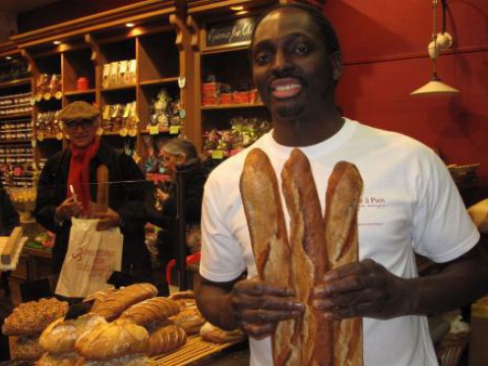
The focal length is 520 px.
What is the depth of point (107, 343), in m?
1.347
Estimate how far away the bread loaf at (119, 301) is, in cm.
159.6
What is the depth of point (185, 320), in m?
1.662
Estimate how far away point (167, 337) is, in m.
1.521
